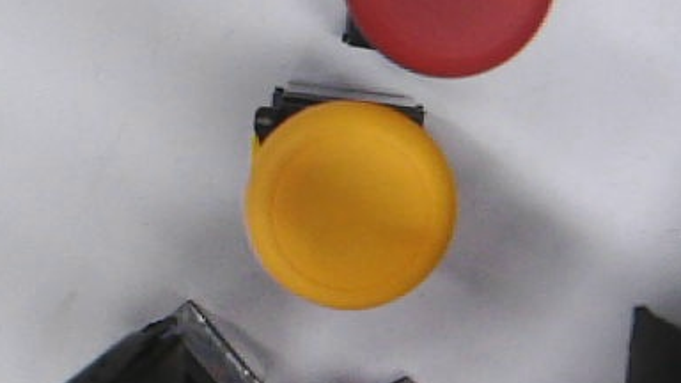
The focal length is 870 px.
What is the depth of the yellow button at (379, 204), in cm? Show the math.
Actual size ≈ 3.7 cm
Endpoints: (247, 204), (454, 204)
Apparent size = 454 - 247 = 207 px
Distance from the camera = focal length · actual size / apparent size = 870 · 3.7 / 207 = 15.6 cm
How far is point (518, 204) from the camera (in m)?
0.237
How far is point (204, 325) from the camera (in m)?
0.230
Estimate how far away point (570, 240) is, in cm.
24.0
